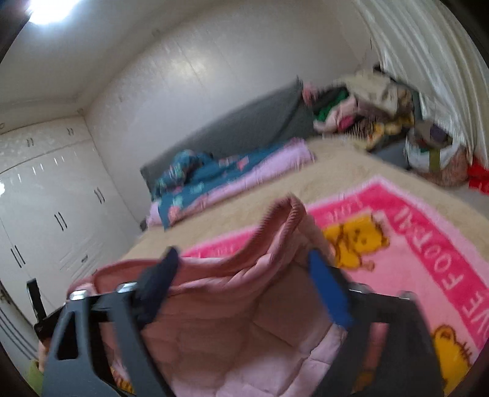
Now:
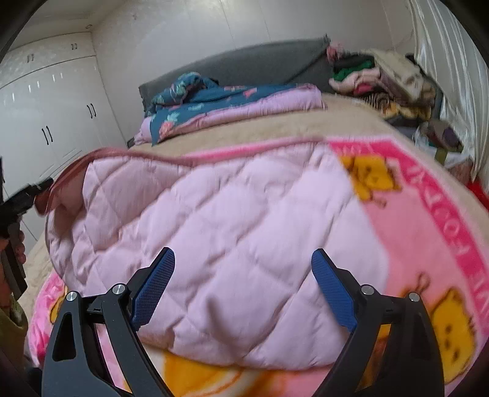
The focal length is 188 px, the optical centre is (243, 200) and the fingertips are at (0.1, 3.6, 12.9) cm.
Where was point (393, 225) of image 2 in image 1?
[381, 283]
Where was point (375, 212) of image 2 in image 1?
[364, 277]
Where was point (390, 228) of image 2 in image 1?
[378, 287]
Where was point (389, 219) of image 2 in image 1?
[378, 279]
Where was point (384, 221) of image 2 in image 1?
[373, 282]
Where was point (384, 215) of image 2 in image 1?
[373, 276]
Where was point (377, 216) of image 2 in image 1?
[366, 279]
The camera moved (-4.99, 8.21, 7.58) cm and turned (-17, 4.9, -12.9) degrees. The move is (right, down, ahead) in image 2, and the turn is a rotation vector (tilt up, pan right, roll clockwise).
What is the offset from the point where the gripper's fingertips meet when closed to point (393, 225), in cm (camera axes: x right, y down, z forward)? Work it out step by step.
In image 1: (381, 283)
Lens distortion: too large to triangulate
Depth by eye ≈ 22.7 cm
Right of the camera ≈ 24.1 cm
Down from the camera ≈ 4.0 cm
Offset = (right, down, depth) - fingertips = (24.1, 4.0, 22.7) - (0.1, 3.6, 12.9) = (24.0, 0.4, 9.8) cm
If I closed now, would that point be between the fingertips? no
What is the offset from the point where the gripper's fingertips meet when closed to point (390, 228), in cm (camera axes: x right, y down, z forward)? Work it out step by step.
In image 1: (378, 287)
Lens distortion: too large to triangulate
Depth by eye ≈ 22.5 cm
Right of the camera ≈ 23.0 cm
Down from the camera ≈ 4.3 cm
Offset = (right, down, depth) - fingertips = (23.0, 4.3, 22.5) - (0.1, 3.6, 12.9) = (22.9, 0.7, 9.6) cm
If I closed now, would that point be between the fingertips? no
